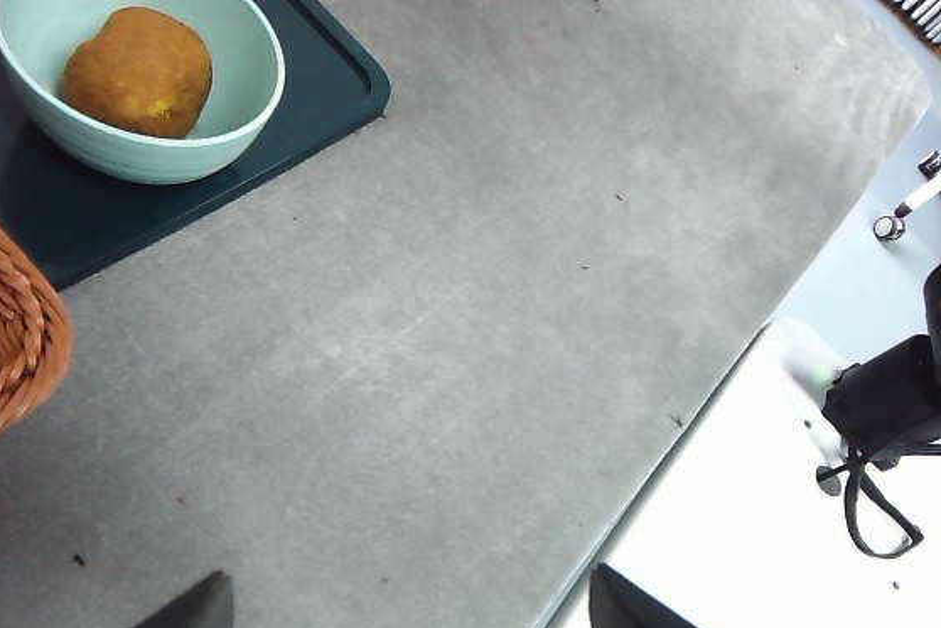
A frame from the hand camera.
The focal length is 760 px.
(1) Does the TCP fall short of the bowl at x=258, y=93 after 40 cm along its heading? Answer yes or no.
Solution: no
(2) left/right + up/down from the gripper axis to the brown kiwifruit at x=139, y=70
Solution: left: 120 mm, up: 90 mm
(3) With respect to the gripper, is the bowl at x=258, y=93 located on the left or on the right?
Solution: left
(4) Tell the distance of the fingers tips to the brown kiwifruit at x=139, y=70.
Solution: approx. 297 mm
